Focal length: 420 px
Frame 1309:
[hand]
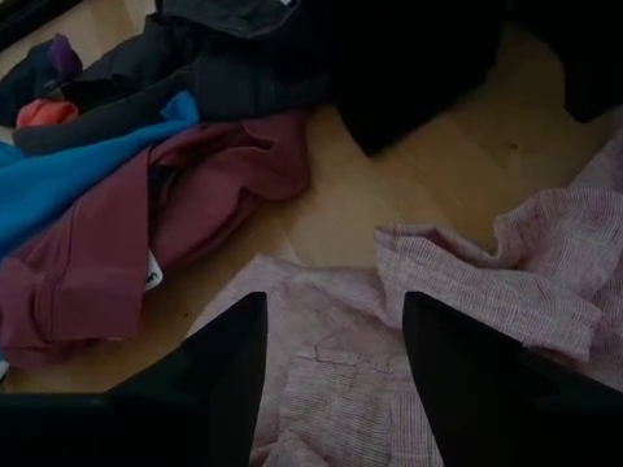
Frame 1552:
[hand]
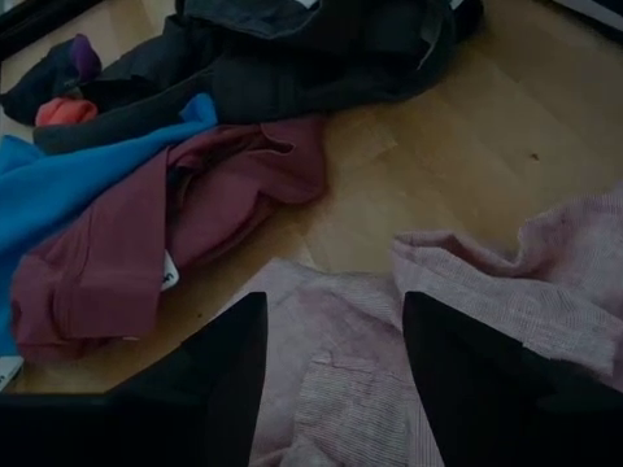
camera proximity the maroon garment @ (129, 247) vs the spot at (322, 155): the maroon garment @ (129, 247)
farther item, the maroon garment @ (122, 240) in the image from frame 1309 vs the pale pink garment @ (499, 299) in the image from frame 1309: the maroon garment
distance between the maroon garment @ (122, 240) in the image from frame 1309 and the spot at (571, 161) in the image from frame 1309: 26.3 centimetres
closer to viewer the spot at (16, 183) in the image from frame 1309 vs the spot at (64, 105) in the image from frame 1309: the spot at (16, 183) in the image from frame 1309
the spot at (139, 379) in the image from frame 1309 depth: 6.2 centimetres
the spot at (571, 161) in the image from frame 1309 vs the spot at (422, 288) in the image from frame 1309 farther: the spot at (571, 161) in the image from frame 1309
